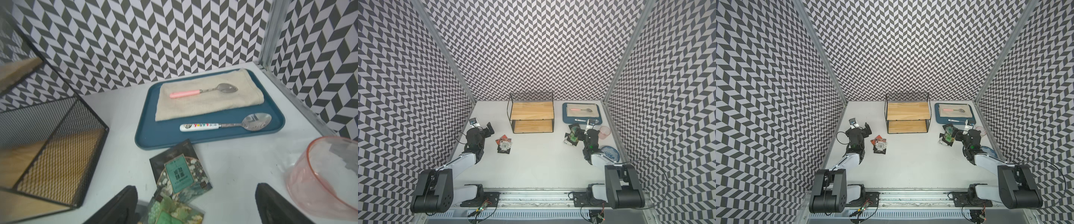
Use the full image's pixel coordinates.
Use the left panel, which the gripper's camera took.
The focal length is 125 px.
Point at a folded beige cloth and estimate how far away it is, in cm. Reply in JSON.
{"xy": [209, 108], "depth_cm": 30.6}
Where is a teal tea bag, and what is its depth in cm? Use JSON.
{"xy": [180, 174], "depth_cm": 21.2}
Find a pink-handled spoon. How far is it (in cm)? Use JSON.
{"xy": [186, 94], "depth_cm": 35.4}
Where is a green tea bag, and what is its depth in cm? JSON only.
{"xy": [174, 213], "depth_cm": 17.4}
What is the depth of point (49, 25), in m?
0.341
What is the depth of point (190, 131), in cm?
27.9
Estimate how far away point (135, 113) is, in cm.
36.1
